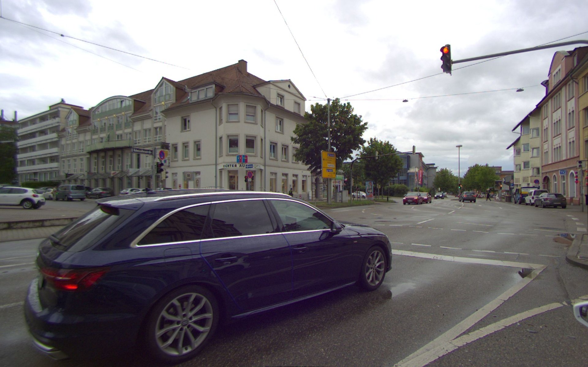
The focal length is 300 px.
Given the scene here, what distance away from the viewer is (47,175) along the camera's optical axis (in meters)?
60.6

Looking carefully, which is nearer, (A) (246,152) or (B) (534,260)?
(B) (534,260)

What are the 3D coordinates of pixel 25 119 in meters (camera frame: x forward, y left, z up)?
(65.87, 59.21, 14.02)

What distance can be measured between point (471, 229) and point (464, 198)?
3790cm

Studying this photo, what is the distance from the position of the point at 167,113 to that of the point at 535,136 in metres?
54.4

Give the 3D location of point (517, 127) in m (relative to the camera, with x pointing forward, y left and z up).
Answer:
(59.72, -43.71, 11.16)

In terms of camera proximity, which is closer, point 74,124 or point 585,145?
point 585,145

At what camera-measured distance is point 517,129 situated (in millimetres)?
59652

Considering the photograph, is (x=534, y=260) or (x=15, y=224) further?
(x=15, y=224)

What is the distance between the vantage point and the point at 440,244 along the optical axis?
7996mm

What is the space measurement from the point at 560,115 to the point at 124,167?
59369mm

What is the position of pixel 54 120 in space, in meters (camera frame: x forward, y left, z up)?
(57.61, 46.20, 12.08)

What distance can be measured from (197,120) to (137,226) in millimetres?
35292

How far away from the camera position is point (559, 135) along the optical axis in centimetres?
3716

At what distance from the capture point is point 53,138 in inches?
2285

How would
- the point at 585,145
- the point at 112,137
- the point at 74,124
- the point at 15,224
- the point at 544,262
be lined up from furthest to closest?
1. the point at 74,124
2. the point at 112,137
3. the point at 585,145
4. the point at 15,224
5. the point at 544,262

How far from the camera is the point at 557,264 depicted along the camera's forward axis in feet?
19.6

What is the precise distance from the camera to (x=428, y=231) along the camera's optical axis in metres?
10.1

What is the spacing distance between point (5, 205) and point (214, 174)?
1710cm

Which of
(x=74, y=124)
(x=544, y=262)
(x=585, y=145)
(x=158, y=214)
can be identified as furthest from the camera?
(x=74, y=124)

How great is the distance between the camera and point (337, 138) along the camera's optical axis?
99.9 ft

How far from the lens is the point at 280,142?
1507 inches

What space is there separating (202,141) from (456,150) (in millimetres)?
47949
